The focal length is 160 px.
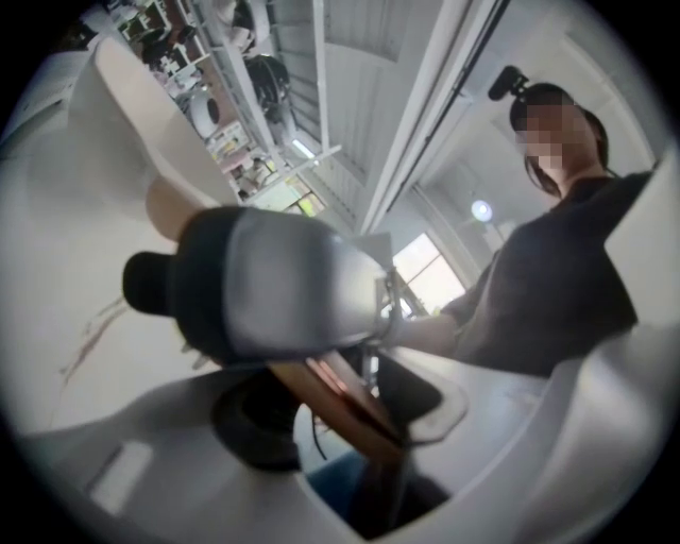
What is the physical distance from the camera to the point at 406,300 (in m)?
4.63

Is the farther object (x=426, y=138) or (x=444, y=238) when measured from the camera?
(x=444, y=238)

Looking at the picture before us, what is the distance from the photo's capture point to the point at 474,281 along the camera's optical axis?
444.6 cm

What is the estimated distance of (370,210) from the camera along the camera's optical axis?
2950mm

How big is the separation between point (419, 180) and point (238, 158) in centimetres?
487.4

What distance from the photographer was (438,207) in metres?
4.33

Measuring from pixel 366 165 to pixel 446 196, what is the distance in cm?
371.4

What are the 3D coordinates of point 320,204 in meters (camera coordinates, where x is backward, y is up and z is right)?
(-4.679, 2.088, -0.647)

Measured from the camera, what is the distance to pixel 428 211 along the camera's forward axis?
4.49 m

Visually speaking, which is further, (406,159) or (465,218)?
(465,218)

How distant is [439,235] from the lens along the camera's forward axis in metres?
4.74

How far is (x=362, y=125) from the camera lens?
5.788 feet

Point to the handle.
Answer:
(341, 398)

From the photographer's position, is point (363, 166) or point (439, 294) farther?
point (439, 294)

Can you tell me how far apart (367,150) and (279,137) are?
181.7 centimetres

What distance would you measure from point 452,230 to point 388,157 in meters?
3.76

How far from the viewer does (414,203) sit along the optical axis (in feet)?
15.14

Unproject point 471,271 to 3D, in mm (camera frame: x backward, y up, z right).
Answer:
(-4355, 22, 4213)
